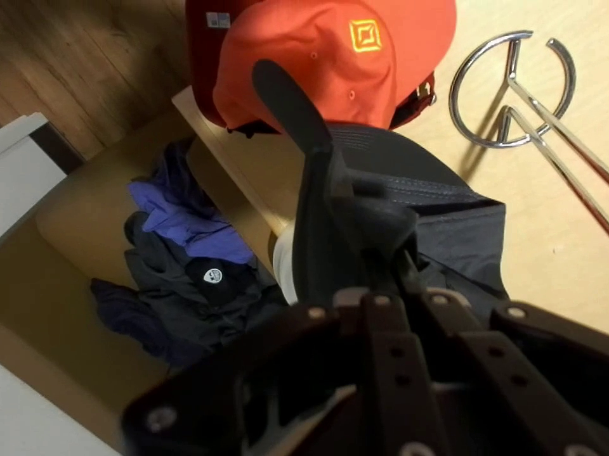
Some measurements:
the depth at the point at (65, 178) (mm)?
1394 millimetres
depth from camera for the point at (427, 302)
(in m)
0.128 metres
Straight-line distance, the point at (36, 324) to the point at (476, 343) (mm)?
1099 millimetres
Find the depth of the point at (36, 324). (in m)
0.993 metres
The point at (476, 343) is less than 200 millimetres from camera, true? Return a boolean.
true
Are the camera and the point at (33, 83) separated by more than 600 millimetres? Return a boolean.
true
